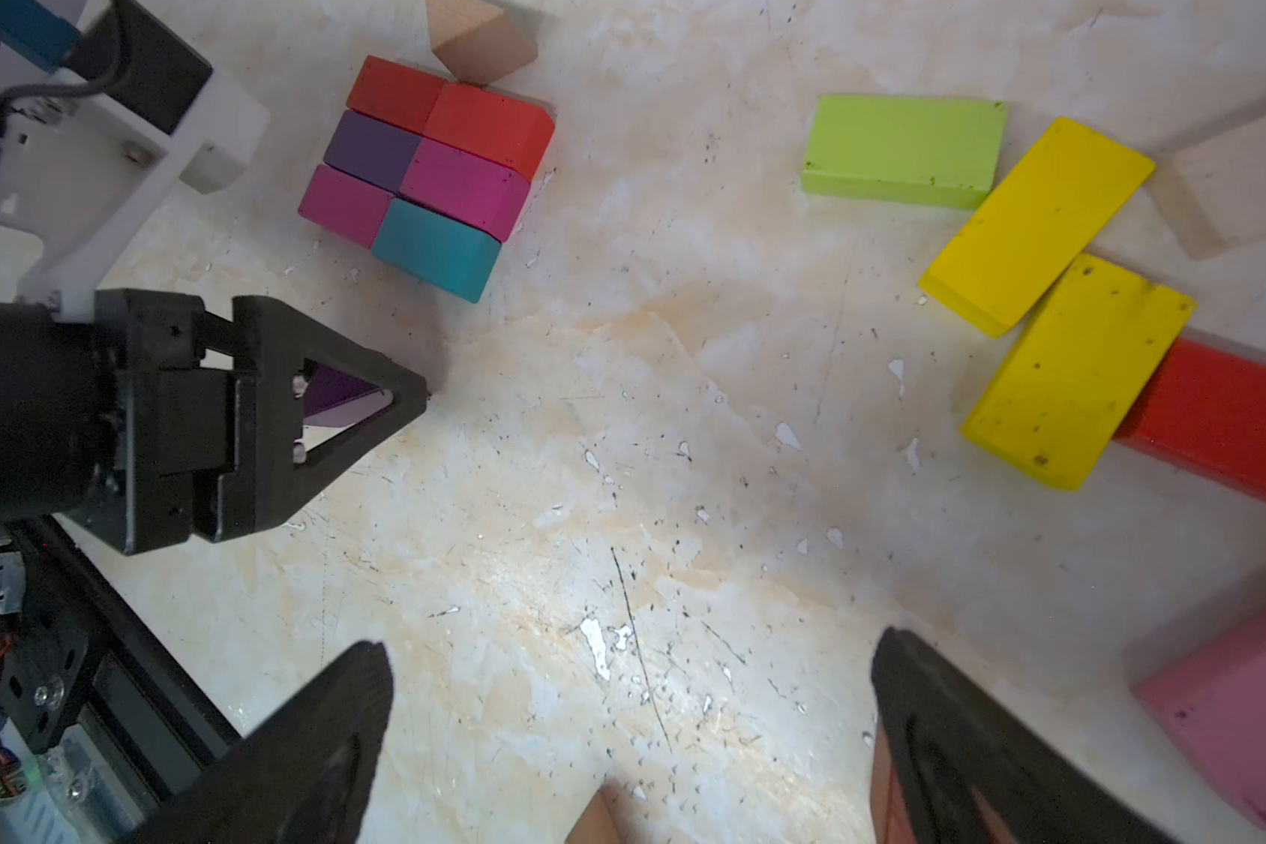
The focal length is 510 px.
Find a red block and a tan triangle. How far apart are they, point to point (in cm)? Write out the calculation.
Red block: pixel (484, 123), depth ≈ 23.8 cm
Tan triangle: pixel (460, 13), depth ≈ 23.4 cm
Difference in the image plane ≈ 4.6 cm
Depth difference = 23.8 - 23.4 = 0.4 cm
Straight-line distance = √(difference in the image plane² + depth difference²) = √(4.6² + 0.4²) = 4.6 cm
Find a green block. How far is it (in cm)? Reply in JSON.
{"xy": [889, 148], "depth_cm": 17.6}
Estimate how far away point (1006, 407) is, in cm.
15.3
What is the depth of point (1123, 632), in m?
0.15
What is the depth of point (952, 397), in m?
0.17
